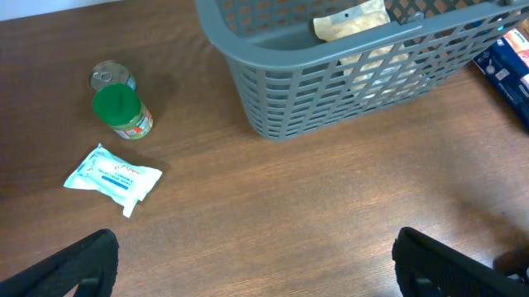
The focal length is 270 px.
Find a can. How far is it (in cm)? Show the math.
Location: (111, 73)
Edge pixels: (90, 76), (131, 75)
Size in the image = √((131 − 90)² + (76 − 75)²) = 41 px
Actual size ≈ 7.4 cm
Depth = focal length × actual size ÷ size in the image = 270 × 7.4 ÷ 41 = 48.7 cm
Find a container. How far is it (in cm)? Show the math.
Location: (120, 108)
Edge pixels: (110, 125), (138, 97)
Size in the image = √((138 − 110)² + (125 − 97)²) = 40 px
Actual size ≈ 6.1 cm
Depth = focal length × actual size ÷ size in the image = 270 × 6.1 ÷ 40 = 41.2 cm
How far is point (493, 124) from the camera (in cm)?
50.3
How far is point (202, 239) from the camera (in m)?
0.42
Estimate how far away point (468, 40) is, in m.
0.31
